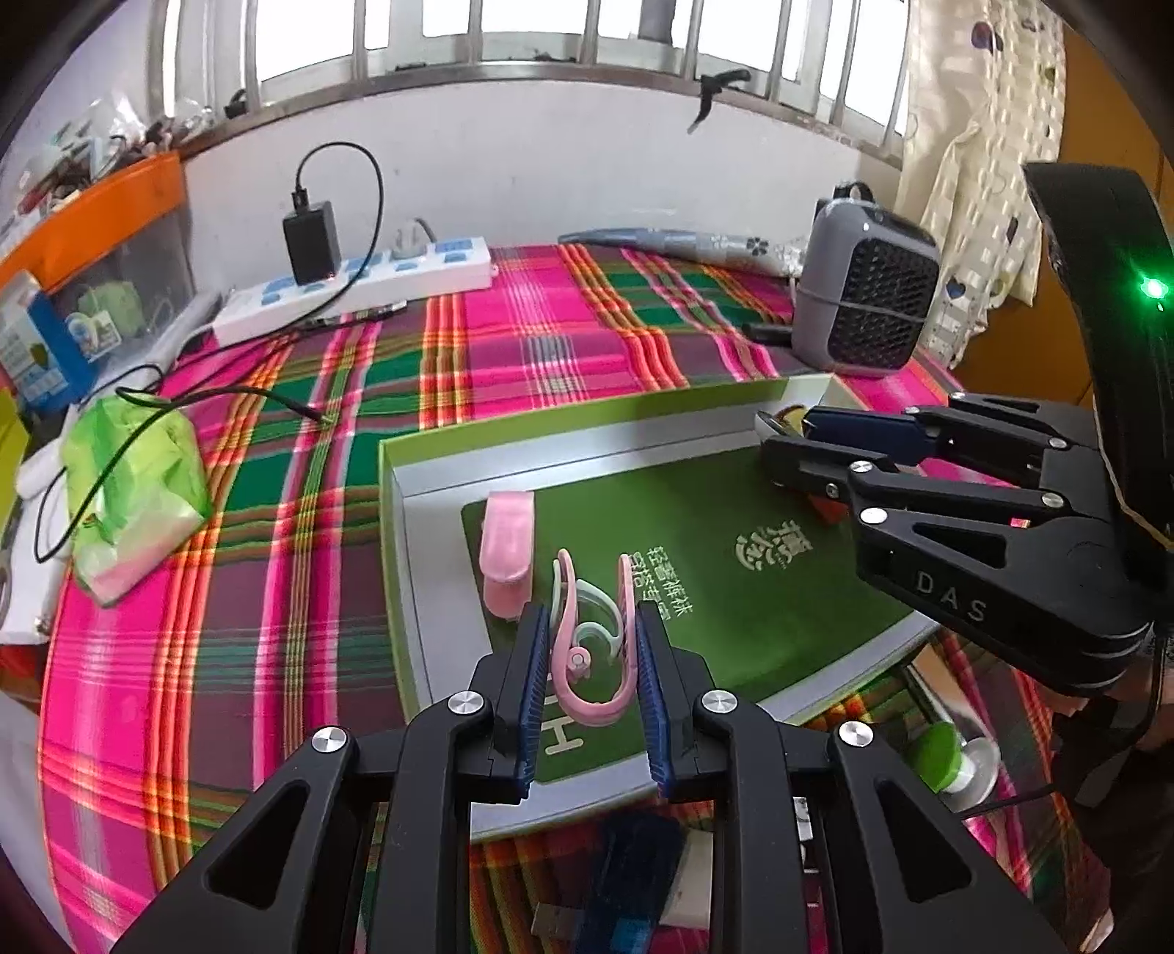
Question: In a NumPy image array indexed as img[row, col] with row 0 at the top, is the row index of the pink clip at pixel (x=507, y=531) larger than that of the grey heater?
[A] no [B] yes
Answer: [B]

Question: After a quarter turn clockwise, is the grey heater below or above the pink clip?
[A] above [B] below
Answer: [B]

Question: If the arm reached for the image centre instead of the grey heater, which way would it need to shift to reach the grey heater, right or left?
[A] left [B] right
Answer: [B]

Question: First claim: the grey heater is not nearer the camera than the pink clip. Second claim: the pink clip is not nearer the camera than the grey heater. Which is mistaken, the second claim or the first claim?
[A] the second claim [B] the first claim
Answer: [A]

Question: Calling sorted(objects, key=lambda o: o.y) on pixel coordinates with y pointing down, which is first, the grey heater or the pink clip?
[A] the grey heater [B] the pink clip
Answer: [A]

